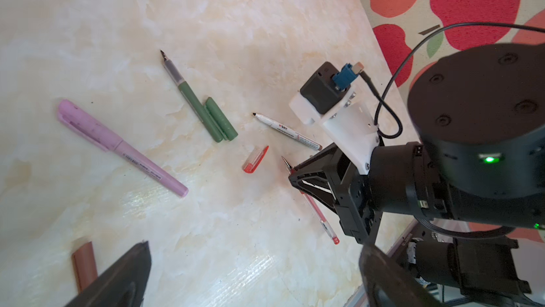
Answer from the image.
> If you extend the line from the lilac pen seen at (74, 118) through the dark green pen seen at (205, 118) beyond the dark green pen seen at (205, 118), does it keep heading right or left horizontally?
right
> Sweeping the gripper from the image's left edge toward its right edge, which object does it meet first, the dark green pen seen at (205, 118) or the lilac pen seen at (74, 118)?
the lilac pen
